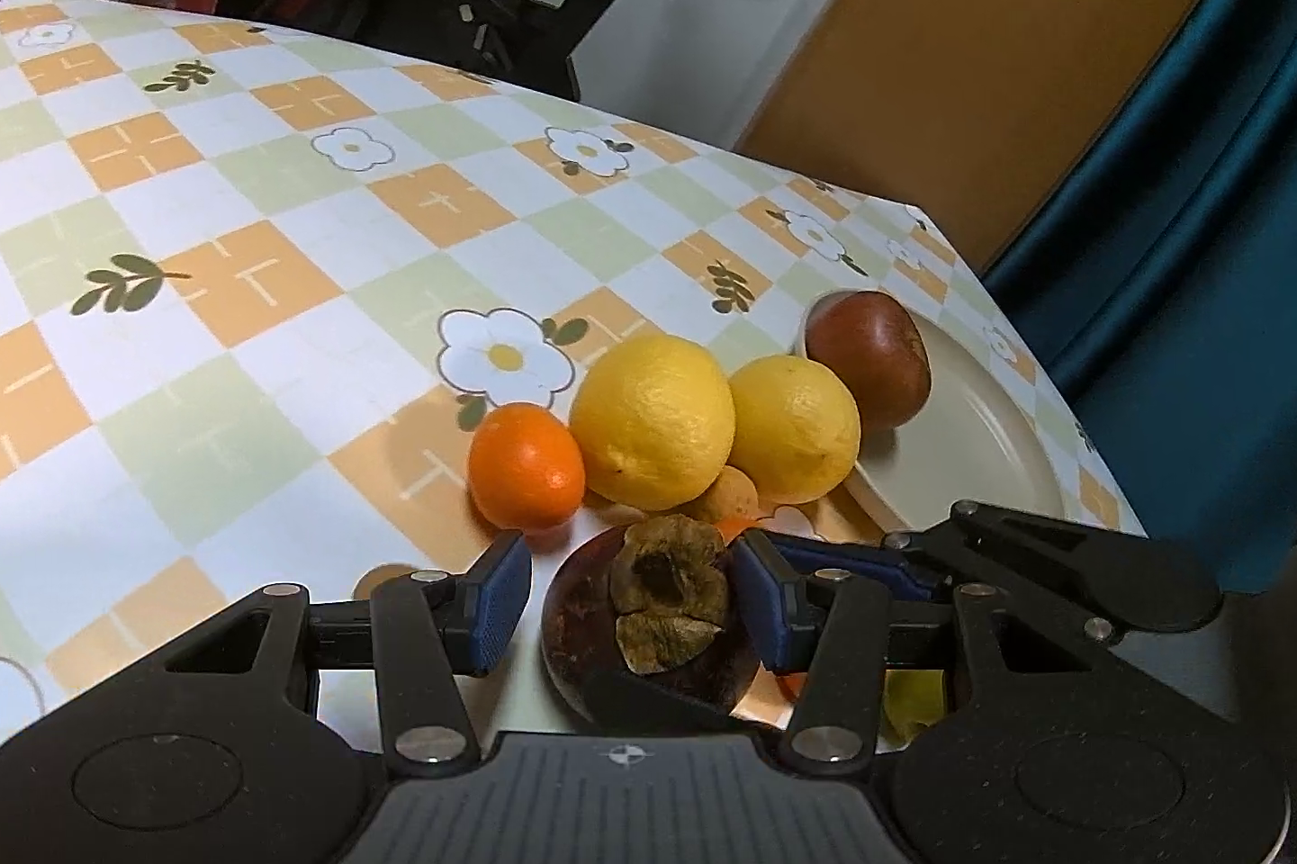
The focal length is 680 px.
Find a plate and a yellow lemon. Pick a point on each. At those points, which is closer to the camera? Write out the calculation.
Plate: at (968, 443), depth ≈ 36.6 cm
Yellow lemon: at (799, 426), depth ≈ 23.4 cm
Compare the depths: 23.4 < 36.6
Closer to the camera: yellow lemon
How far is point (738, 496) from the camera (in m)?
0.234
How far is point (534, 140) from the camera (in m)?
0.393
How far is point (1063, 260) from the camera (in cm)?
66.2
